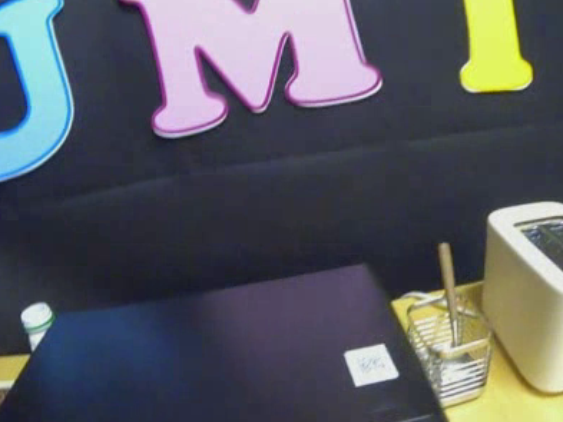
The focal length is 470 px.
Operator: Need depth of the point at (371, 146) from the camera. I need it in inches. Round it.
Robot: 32
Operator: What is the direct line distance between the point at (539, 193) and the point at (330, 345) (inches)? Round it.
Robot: 30
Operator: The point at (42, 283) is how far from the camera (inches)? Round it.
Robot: 32
